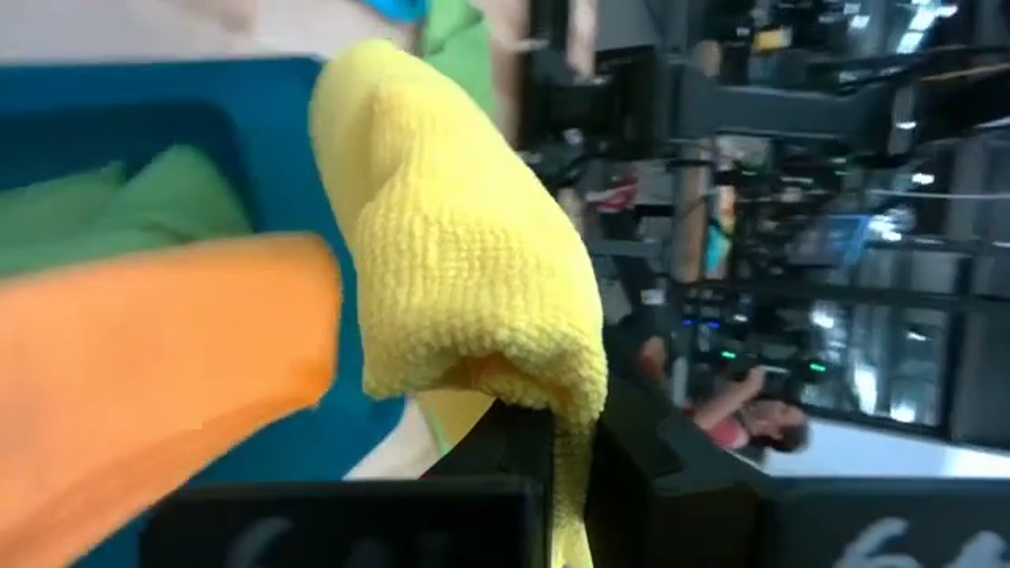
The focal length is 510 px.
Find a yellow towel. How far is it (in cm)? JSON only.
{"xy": [482, 313], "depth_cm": 8.2}
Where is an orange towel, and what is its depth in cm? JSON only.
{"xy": [169, 344], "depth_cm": 17.2}
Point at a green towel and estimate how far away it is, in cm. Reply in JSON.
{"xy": [453, 38], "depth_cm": 39.0}
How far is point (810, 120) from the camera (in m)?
0.505
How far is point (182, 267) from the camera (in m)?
0.177
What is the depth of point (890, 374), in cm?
248.4
